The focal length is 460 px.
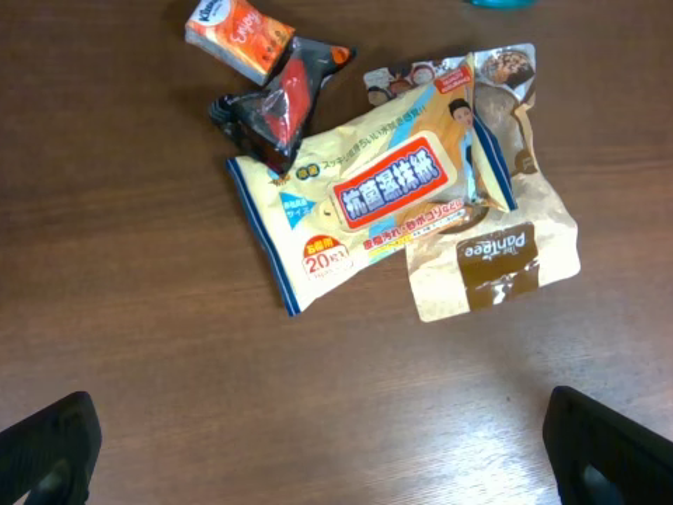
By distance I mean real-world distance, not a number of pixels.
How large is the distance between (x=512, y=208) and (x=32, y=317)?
1.241 ft

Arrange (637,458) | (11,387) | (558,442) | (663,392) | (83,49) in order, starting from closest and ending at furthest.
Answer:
(637,458), (558,442), (11,387), (83,49), (663,392)

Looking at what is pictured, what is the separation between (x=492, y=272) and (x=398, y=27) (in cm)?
24.2

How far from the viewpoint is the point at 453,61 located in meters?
0.409

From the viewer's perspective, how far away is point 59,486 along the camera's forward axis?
81 mm

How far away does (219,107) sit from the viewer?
1.150 ft

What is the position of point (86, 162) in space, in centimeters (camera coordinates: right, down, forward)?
(-19.8, -7.2, 35.3)

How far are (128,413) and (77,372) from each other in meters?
0.049

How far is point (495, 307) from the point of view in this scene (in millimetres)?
426

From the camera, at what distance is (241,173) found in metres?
0.365

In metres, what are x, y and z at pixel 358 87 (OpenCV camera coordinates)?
(0.019, -0.148, 0.411)

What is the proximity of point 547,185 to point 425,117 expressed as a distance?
0.135m

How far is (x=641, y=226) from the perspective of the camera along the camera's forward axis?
0.471 m

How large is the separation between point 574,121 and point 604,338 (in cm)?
21.9

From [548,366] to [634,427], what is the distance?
399 millimetres

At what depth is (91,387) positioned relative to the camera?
0.342m

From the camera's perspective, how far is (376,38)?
418mm

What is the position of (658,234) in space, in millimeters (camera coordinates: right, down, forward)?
(333, -18, 476)

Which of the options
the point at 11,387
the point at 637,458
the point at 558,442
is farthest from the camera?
the point at 11,387

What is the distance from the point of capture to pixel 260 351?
14.71 inches

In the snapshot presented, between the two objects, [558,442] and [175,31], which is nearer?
[558,442]

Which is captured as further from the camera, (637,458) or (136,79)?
(136,79)

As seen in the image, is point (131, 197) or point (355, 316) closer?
point (131, 197)
